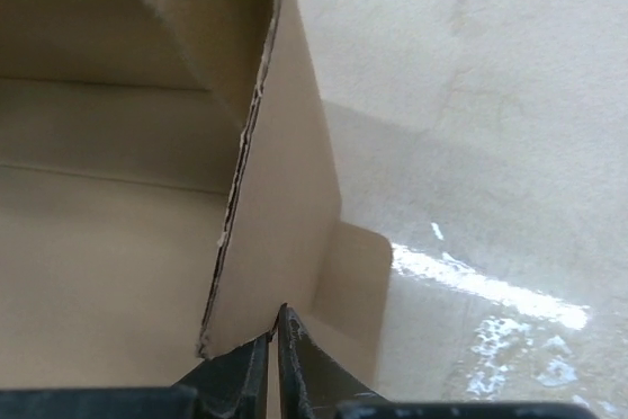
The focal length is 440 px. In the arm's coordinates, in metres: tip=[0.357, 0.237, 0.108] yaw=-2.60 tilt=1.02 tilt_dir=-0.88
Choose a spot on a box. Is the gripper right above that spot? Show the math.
Box: at (122, 140)
Going straight down, the gripper lands at: (272, 315)
Error right in the picture ≈ -0.117 m
Error up in the picture ≈ 0.106 m
Picture right, in the arm's axes = (cos(yaw), sin(yaw)) = (cos(-2.60), sin(-2.60)) = (-0.857, -0.516)
Picture up, in the arm's axes = (-sin(yaw), cos(yaw)) = (0.516, -0.857)
Move = error right × picture right + error up × picture up = -0.117 × (-0.857, -0.516) + 0.106 × (0.516, -0.857) = (0.155, -0.030) m
Goal = tip + move = (0.357, 0.237) + (0.155, -0.030) = (0.512, 0.207) m
Length of the move = √(0.155² + (-0.030)²) = 0.158 m
Lined up (within 0.02 m)? 0.158 ≥ 0.02, so no
